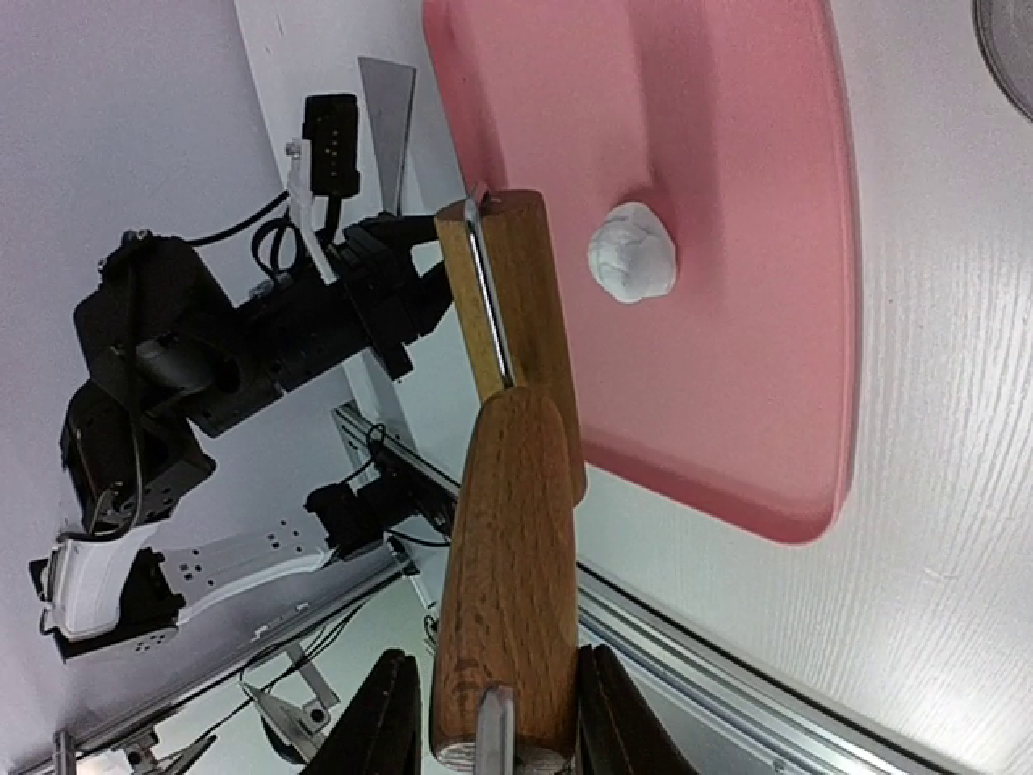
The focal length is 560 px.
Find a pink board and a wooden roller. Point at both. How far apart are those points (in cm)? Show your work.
Pink board: pixel (698, 108), depth ≈ 19.0 cm
Wooden roller: pixel (507, 633), depth ≈ 8.5 cm
Difference in the image plane ≈ 16.7 cm
Depth difference = 19.0 - 8.5 = 10.5 cm
Total distance = sqrt(difference in the image plane^2 + depth difference^2) = sqrt(16.7^2 + 10.5^2) = 19.7 cm
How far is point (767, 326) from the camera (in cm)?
21.3
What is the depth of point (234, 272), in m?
0.659
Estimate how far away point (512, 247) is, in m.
0.142
